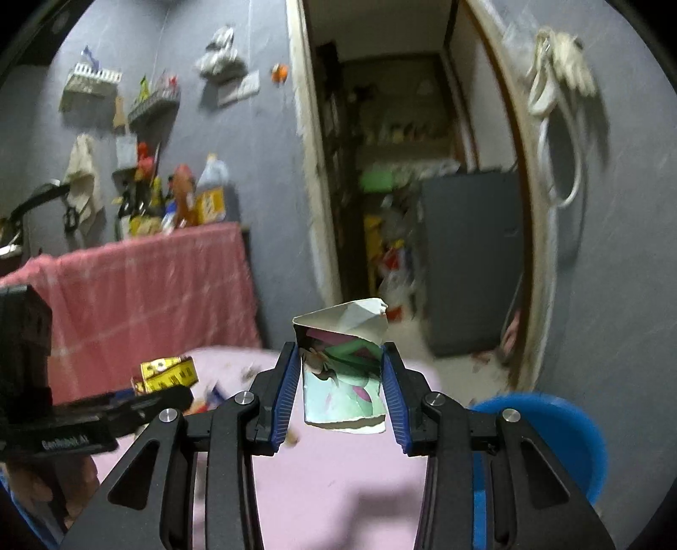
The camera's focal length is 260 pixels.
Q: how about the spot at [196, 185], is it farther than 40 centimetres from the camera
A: Yes.
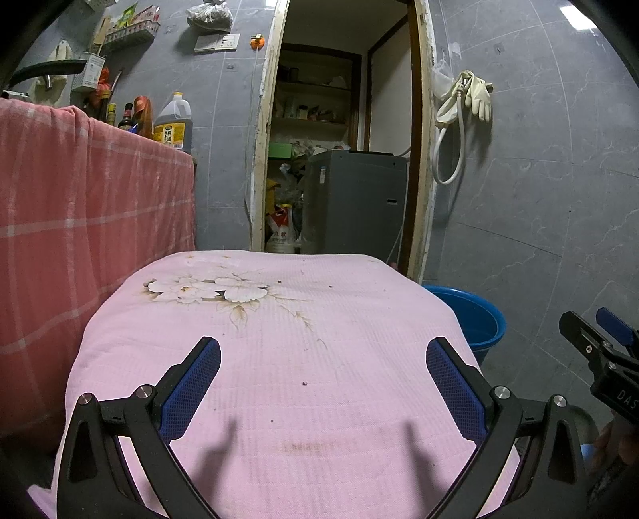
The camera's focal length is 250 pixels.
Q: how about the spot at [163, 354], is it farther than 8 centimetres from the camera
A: Yes.
